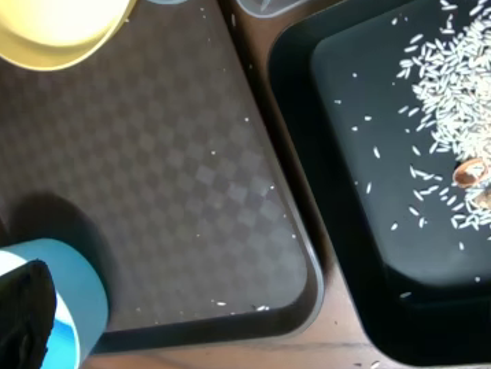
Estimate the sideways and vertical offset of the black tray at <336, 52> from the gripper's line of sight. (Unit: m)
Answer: right 0.036 meters and up 0.014 meters
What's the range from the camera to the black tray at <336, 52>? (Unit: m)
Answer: ~0.241 meters
